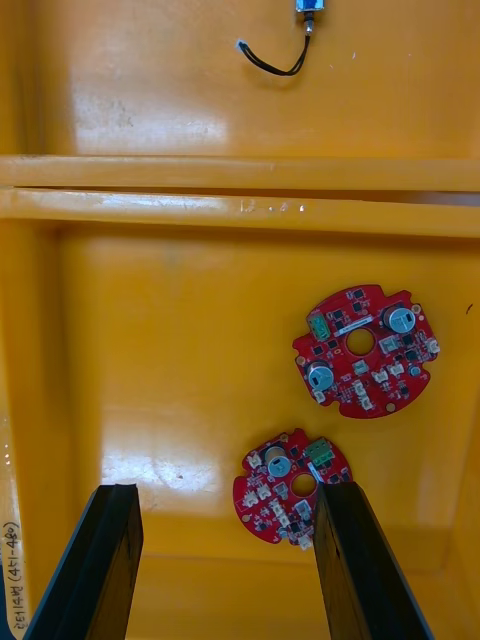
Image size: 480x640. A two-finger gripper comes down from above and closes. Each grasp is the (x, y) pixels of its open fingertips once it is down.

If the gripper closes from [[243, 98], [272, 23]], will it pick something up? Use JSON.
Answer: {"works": true}

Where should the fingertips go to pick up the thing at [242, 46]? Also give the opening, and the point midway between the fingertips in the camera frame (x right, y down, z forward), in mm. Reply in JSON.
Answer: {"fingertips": [[256, 91], [275, 41]], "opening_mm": 30, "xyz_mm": [21, -147, 235]}

